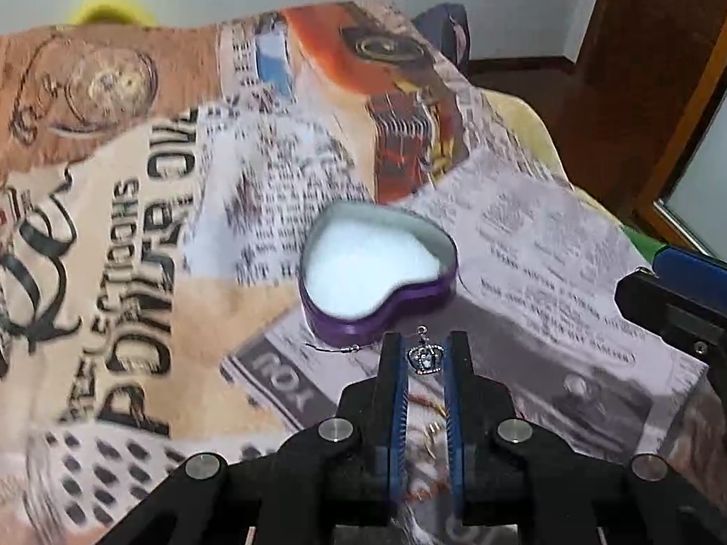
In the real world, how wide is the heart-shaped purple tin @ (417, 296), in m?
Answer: 0.094 meters
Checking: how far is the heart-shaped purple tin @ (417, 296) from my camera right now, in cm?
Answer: It's roughly 25.6 centimeters from the lens.
